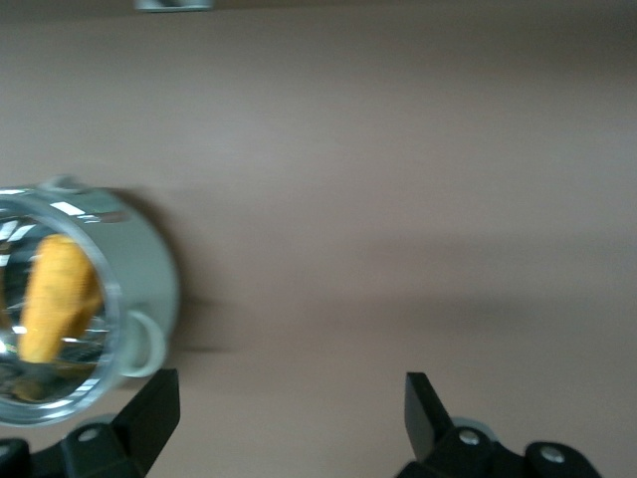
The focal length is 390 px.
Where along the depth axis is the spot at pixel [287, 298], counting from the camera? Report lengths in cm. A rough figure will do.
49 centimetres

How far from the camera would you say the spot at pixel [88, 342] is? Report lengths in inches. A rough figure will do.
18 inches

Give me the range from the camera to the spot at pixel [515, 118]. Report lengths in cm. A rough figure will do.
43 centimetres

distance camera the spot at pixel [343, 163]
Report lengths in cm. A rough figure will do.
46 centimetres

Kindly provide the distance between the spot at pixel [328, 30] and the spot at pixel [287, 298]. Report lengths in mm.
323 millimetres

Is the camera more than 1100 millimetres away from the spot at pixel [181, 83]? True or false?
False

